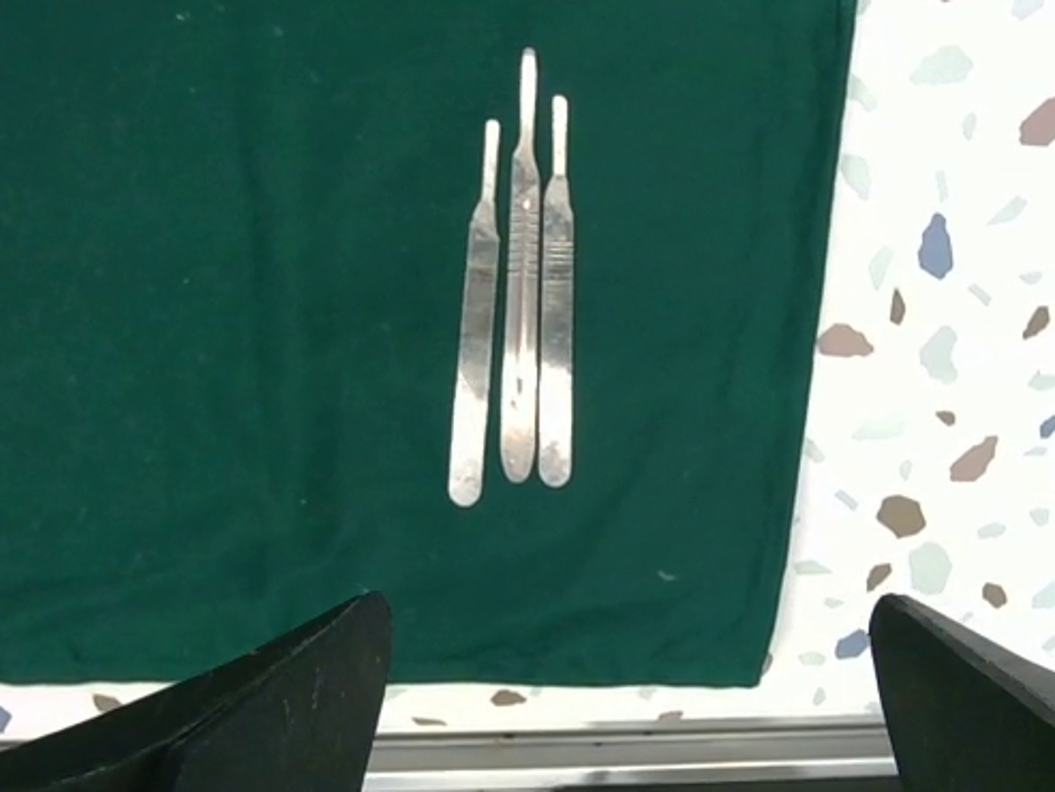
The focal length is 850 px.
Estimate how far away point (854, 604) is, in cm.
33.7
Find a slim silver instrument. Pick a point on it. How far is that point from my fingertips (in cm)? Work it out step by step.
Where the fingertips would meet: pixel (629, 615), depth ~ 14.9 cm
Slim silver instrument: pixel (480, 275), depth ~ 27.0 cm
Ahead = object depth - fingertip depth = 27.0 - 14.9 = 12.1 cm
Right of the fingertips ~ -4.9 cm
Down from the fingertips ~ -9.5 cm
Distance = sqrt(ahead**2 + right**2 + down**2) = sqrt(12.1**2 + (-4.9)**2 + (-9.5)**2) = 16.1 cm
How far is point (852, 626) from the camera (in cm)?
34.1
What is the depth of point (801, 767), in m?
0.36
